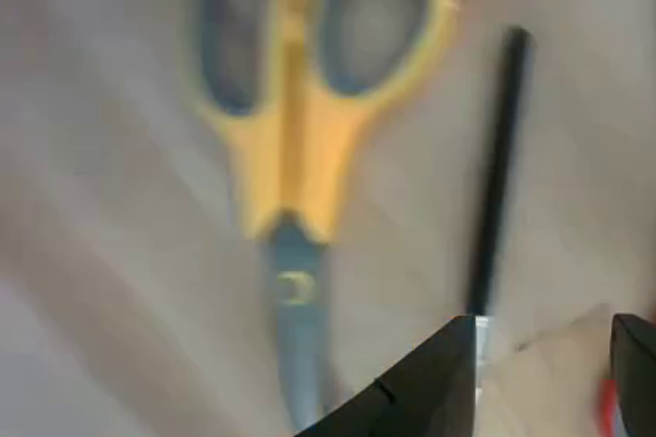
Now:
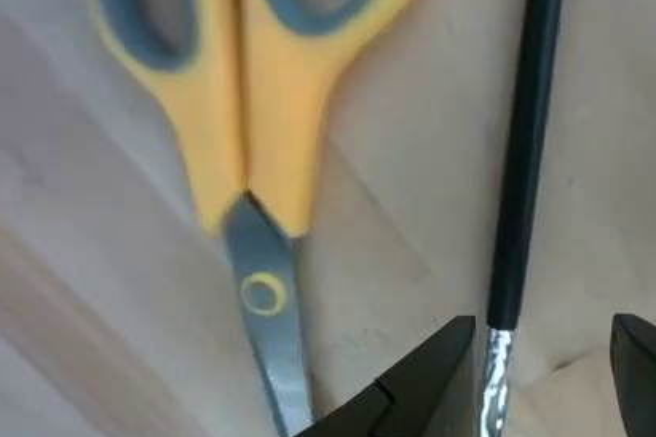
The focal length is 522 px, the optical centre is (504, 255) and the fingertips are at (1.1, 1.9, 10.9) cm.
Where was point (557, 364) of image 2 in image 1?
[519, 345]
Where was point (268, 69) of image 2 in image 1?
[314, 119]
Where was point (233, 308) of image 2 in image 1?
[266, 302]
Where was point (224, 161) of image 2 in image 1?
[270, 186]
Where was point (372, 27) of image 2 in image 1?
[392, 93]
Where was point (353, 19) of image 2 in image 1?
[378, 87]
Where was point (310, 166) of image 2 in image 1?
[338, 189]
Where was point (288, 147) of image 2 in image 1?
[323, 176]
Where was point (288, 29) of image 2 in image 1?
[331, 92]
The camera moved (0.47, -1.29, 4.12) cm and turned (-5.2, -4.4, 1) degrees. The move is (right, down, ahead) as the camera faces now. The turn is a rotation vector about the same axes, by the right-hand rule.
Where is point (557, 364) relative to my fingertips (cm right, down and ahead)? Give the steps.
In image 1: (519, 345)
Lens distortion: small
With the camera's turn undone = (519, 345) rotated by (5.2, 4.4, -1) degrees = (560, 297)
Parallax in y = 297 - 364 = -67 px
Pixels from centre = 297 - 255 = 42 px
Depth = (focal length * move down - pixels from centre * move ahead) / parallax = (522 * (-1.29) - 42 * 4.12) / (-67) = (-673.38 - 173.04) / (-67) = -846.42 / (-67) = 12.6 cm
Right of the camera = (x - centre x) * depth / focal length = (557 - 504) * 12.6 / 522 = 1.3 cm
Down from the camera = (y - centre y) * depth / focal length = (364 - 255) * 12.6 / 522 = 2.6 cm
Offset = (right, down, depth) - fingertips = (1.3, 2.6, 12.6) - (1.1, 1.9, 10.9) = (0.2, 0.7, 1.7) cm
Is that point where the fingertips would close? maybe
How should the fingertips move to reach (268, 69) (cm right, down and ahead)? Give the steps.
In image 1: (314, 119)
Lens distortion: small
With the camera's turn undone = (314, 119) rotated by (5.2, 4.4, -1) degrees = (351, 74)
Parallax in x = 351 - 268 = 83 px
Pixels from centre = 351 - 504 = -153 px
Depth = (focal length * move right - pixels from centre * move ahead) / parallax = (522 * 0.47 - (-153) * 4.12) / 83 = (245.34 - (-630.36)) / 83 = 875.7 / 83 = 10.6 cm
Right of the camera = (x - centre x) * depth / focal length = (268 - 504) * 10.6 / 522 = -4.8 cm
Down from the camera = (y - centre y) * depth / focal length = (69 - 255) * 10.6 / 522 = -3.8 cm
Offset = (right, down, depth) - fingertips = (-4.8, -3.8, 10.6) - (1.1, 1.9, 10.9) = (-5.9, -5.7, -0.3) cm
Is that point where the fingertips would close? no
